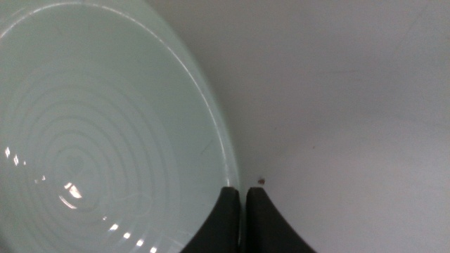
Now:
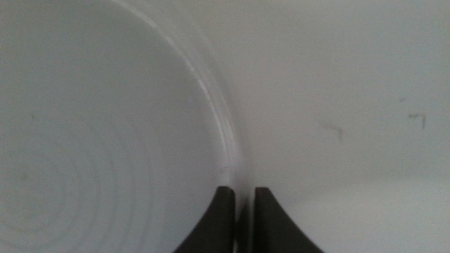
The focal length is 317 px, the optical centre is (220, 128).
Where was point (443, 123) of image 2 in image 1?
out of view
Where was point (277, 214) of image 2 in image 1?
on the gripper
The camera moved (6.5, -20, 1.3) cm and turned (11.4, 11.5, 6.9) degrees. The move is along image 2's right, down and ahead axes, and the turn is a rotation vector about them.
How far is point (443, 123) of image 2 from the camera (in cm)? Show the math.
In image 1: out of view, so can't triangulate
Depth ≈ 12.8 cm
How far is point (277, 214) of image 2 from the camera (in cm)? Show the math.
In image 1: it moves with the camera, so can't triangulate
Depth ≈ 9.5 cm
